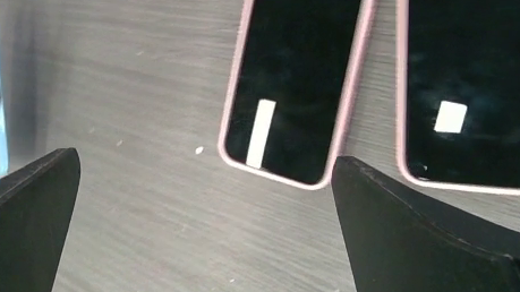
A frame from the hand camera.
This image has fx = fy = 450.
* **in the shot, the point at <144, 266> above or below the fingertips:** below
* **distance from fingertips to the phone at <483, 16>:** 17.8 cm
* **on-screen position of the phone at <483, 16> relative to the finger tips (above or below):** above
